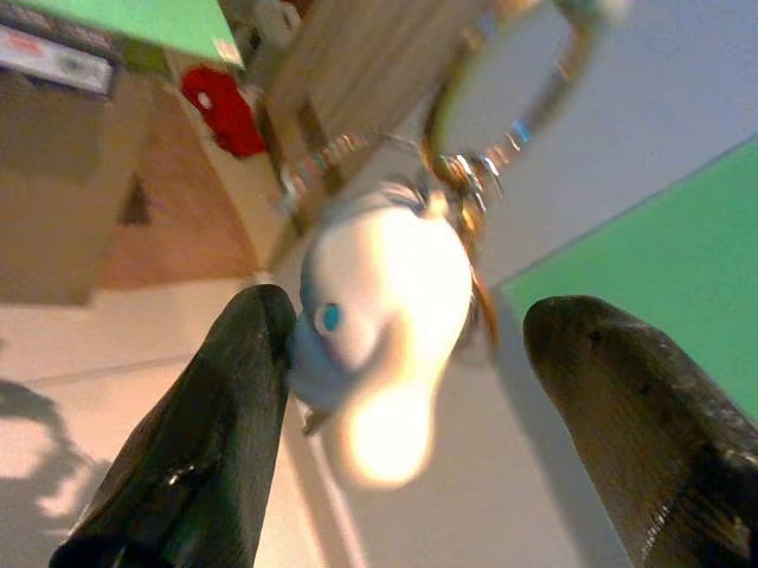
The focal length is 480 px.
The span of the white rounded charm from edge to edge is 2.8 cm.
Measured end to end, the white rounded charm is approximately 5.2 cm.
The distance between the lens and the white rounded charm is 7.8 cm.
